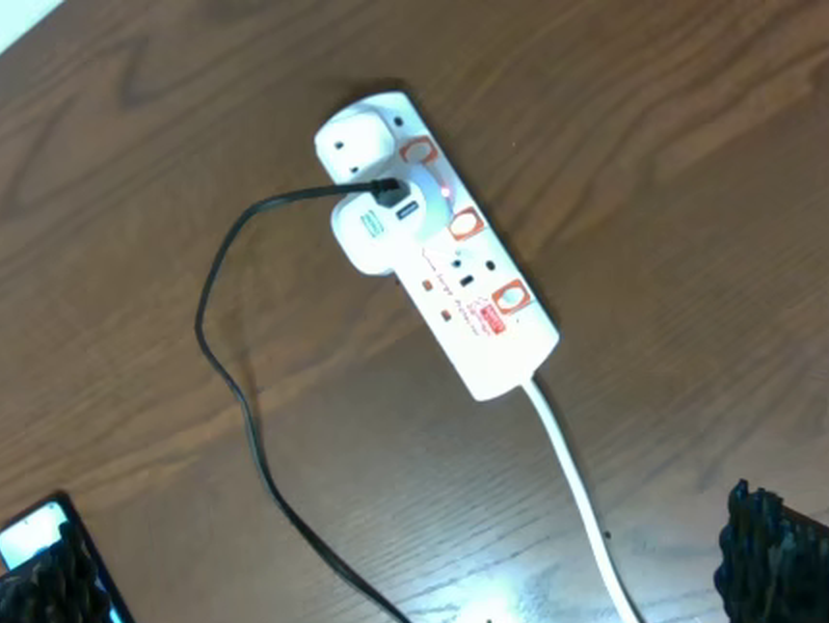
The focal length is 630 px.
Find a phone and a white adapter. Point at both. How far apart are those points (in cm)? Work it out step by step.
Phone: pixel (29, 533), depth ≈ 48.4 cm
White adapter: pixel (415, 232), depth ≈ 36.2 cm
Difference in the image plane ≈ 36.3 cm
Depth difference = 48.4 - 36.2 = 12.2 cm
Straight-line distance = √(difference in the image plane² + depth difference²) = √(36.3² + 12.2²) = 38.3 cm
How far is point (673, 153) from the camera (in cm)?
38.4
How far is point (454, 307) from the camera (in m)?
0.390
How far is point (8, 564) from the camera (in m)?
0.492
